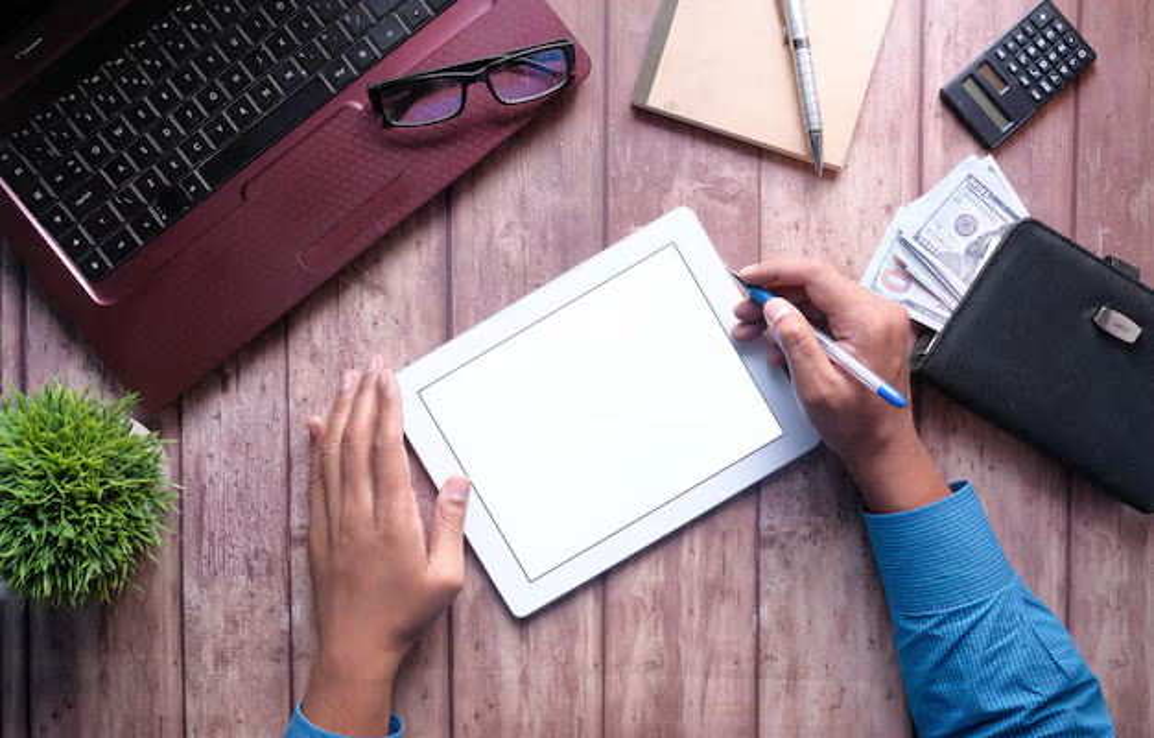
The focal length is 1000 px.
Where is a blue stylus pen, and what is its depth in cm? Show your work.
Location: (836, 353)
Edge pixels: (730, 272), (904, 404)
Size in the image = √((904 - 730)² + (404 - 272)²) = 218 px
True size ≈ 13.6 cm
Depth = focal length · true size / size in the image = 1000 · 13.6 / 218 = 62.4 cm
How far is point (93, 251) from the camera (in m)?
0.647
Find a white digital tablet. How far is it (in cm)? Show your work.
Location: (601, 412)
Edge pixels: (465, 523), (734, 323)
Size in the image = √((734 - 465)² + (523 - 323)²) = 335 px
True size ≈ 23.3 cm
Depth = focal length · true size / size in the image = 1000 · 23.3 / 335 = 69.6 cm
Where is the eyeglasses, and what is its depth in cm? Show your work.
Location: (458, 80)
Edge pixels: (373, 107), (576, 58)
Size in the image = √((576 - 373)² + (107 - 58)²) = 209 px
True size ≈ 13.8 cm
Depth = focal length · true size / size in the image = 1000 · 13.8 / 209 = 66.0 cm
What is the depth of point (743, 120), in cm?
69.7
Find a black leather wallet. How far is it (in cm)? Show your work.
Location: (1055, 357)
Edge pixels: (989, 264), (1151, 508)
Size in the image = √((1151 - 989)² + (508 - 264)²) = 293 px
True size ≈ 19.9 cm
Depth = focal length · true size / size in the image = 1000 · 19.9 / 293 = 67.9 cm
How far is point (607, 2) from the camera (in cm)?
70.4
